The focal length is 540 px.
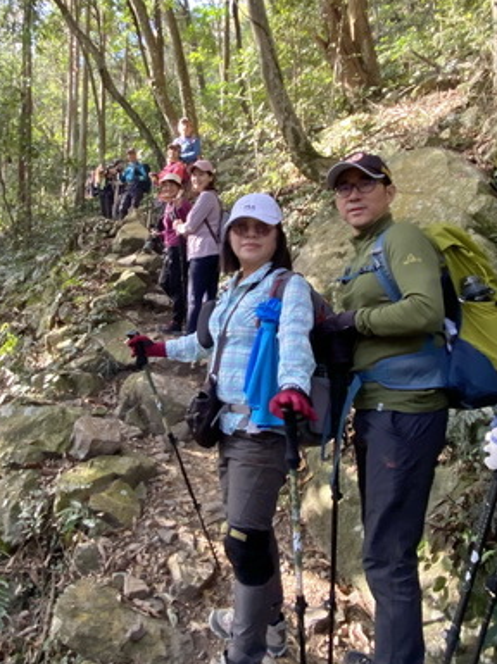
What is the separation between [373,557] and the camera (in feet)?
8.58

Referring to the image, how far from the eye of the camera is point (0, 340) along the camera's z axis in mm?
7662

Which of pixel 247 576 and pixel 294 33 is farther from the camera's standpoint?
pixel 294 33

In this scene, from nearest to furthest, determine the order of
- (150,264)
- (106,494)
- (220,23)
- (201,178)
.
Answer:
1. (106,494)
2. (201,178)
3. (150,264)
4. (220,23)

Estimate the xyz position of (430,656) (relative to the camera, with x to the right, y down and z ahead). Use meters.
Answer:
(0.97, 1.74, 3.20)

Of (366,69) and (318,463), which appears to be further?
(366,69)

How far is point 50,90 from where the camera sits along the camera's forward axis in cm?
3068

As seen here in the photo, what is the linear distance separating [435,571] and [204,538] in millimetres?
1683

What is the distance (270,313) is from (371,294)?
471 mm

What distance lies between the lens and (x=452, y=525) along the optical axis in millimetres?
3314

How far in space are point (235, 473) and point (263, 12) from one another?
6.41 meters

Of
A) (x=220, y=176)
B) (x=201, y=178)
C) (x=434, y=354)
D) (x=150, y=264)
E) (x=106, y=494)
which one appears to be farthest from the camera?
(x=220, y=176)

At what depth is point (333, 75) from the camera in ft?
34.6

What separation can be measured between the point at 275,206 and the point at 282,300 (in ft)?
1.66

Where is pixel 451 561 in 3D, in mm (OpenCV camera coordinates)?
(1130, 1281, 3312)

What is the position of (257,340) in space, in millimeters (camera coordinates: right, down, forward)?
(38, 33, 2588)

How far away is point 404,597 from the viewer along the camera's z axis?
2569 millimetres

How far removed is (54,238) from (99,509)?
28.6ft

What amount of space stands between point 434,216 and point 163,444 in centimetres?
363

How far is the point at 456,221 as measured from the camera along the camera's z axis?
18.6ft

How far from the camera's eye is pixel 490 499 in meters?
2.43

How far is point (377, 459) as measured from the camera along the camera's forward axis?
8.38 ft

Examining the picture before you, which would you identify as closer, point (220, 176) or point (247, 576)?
point (247, 576)
